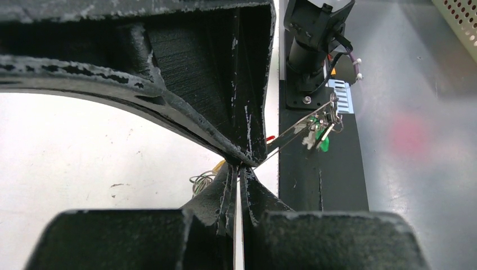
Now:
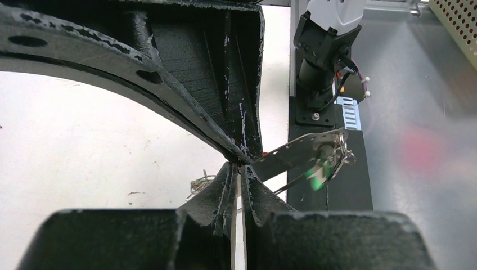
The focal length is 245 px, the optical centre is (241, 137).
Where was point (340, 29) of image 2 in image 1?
[334, 5]
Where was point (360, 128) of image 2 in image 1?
[352, 111]
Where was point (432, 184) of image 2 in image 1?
[424, 166]
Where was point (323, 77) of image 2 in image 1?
[314, 59]
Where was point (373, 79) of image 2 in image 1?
[364, 60]
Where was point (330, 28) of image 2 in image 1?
[324, 5]
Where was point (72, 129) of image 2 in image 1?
[47, 119]
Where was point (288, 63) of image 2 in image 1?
[277, 45]
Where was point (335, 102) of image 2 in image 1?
[326, 85]
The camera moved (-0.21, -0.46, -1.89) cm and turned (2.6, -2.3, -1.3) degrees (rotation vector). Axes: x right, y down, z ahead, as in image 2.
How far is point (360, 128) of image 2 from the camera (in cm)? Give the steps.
In image 1: (352, 111)
Lens distortion: small
With the camera's turn undone = (352, 111) rotated by (-2.6, 2.3, 1.3) degrees = (364, 124)
Parallax in x = 364 - 360 = 4 px, too small to triangulate
Depth by eye ≈ 42.6 cm
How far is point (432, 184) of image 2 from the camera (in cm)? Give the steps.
In image 1: (424, 166)
Lens distortion: small
With the camera's turn undone = (424, 166) rotated by (-2.6, 2.3, 1.3) degrees = (440, 183)
Parallax in x = 440 - 432 = 8 px, too small to triangulate
Depth by eye ≈ 37.9 cm
